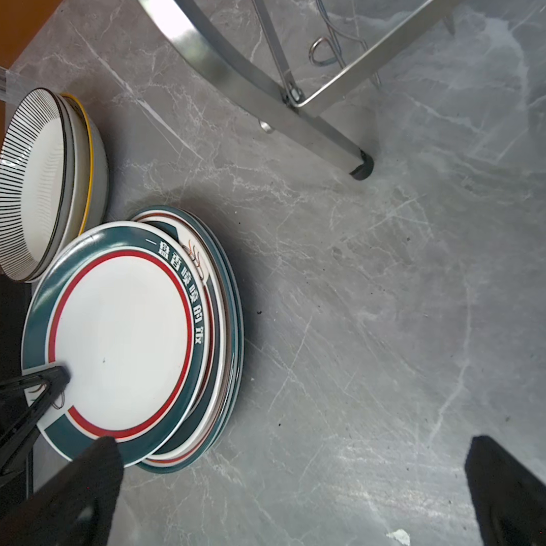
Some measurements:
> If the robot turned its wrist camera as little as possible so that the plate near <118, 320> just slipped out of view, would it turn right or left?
right
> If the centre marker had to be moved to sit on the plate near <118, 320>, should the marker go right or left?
left
